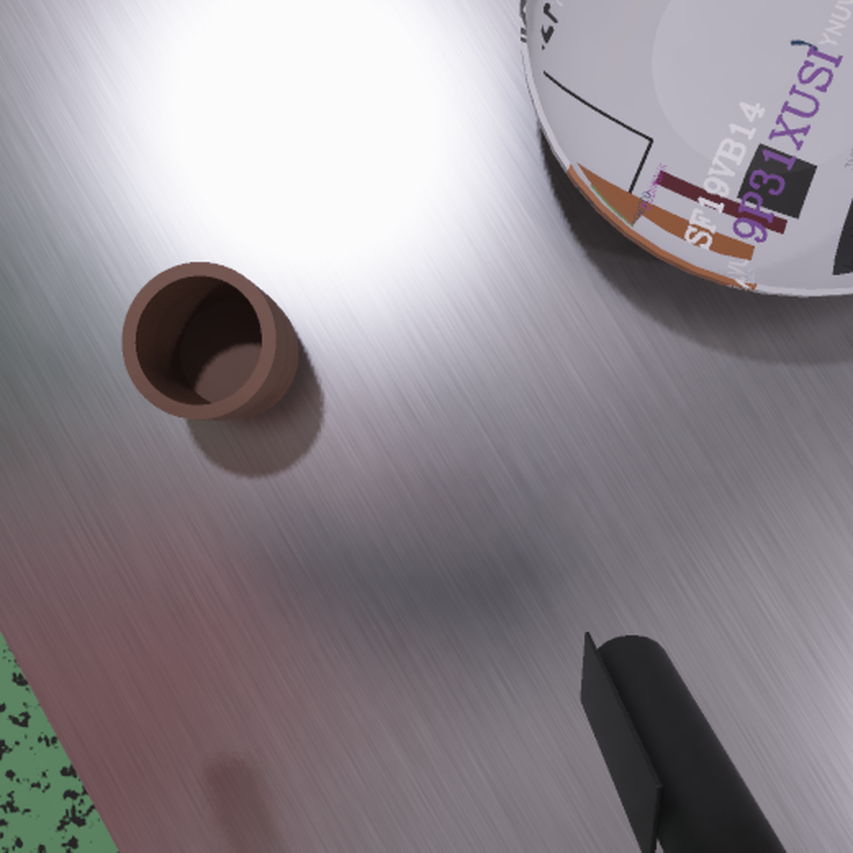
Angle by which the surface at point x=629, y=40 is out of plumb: 66°
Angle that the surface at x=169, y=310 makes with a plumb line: 1°
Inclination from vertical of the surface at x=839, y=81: 90°
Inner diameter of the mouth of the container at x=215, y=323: 3.0 cm
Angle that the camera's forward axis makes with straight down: 2°
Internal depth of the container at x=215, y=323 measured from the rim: 3.5 cm
